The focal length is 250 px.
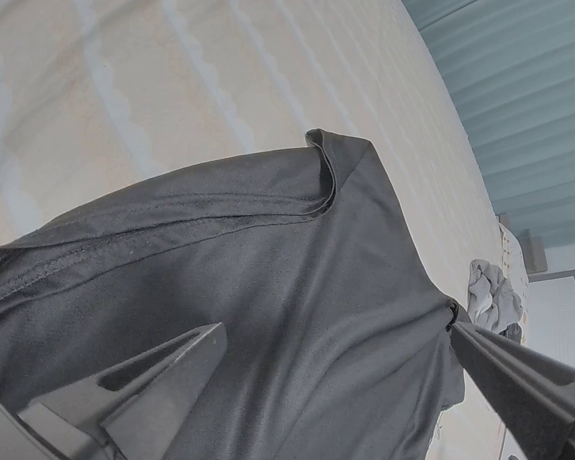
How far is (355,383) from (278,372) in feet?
0.32

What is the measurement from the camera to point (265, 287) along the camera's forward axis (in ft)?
0.58

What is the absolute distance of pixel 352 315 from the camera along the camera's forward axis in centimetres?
22.7

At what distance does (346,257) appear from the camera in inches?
9.18

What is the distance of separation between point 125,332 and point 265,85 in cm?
21.8

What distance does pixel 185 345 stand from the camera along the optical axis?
0.275 feet

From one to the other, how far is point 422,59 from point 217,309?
99.8 cm

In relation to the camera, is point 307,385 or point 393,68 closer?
point 307,385

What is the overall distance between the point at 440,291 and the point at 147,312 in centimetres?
39.2

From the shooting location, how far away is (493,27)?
2.379 ft

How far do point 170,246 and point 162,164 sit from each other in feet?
0.17

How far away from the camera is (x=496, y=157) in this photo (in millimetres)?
1109

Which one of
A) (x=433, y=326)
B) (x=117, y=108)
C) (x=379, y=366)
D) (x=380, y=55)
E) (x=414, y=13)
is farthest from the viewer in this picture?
(x=414, y=13)

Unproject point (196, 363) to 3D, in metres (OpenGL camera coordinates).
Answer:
(-0.035, -0.049, -0.085)

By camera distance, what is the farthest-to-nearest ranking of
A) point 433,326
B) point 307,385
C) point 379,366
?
point 433,326 > point 379,366 > point 307,385

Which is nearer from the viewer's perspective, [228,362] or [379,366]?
[228,362]

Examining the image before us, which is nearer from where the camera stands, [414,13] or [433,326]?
[433,326]

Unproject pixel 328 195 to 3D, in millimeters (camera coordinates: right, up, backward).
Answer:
(38, 33, -230)

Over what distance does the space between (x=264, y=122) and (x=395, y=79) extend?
38.8 cm

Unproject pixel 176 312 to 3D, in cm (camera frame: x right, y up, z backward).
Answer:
(-6.5, -4.8, -13.8)

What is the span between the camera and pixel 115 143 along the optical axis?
13.2cm

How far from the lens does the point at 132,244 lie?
128mm

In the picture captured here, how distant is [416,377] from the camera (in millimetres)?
281
